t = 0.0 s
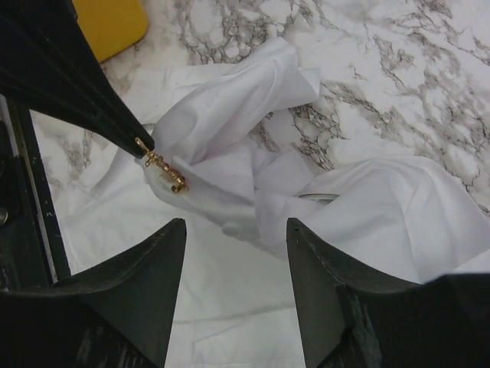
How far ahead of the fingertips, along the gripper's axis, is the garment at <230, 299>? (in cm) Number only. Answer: 5
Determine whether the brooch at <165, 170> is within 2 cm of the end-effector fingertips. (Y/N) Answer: N.
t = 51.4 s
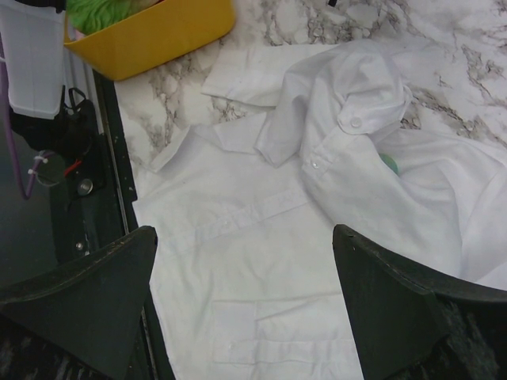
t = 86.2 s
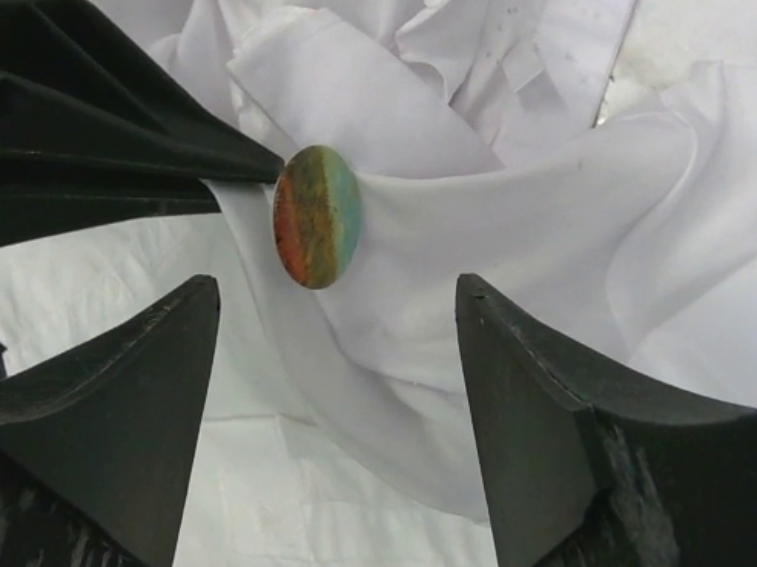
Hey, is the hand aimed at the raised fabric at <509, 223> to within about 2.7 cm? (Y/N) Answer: N.
